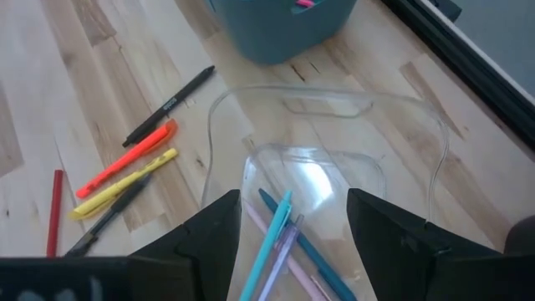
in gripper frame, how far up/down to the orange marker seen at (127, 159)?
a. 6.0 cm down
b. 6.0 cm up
a
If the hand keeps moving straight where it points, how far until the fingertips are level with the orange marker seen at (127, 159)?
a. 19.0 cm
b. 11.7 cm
a
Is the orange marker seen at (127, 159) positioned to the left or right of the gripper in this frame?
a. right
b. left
b
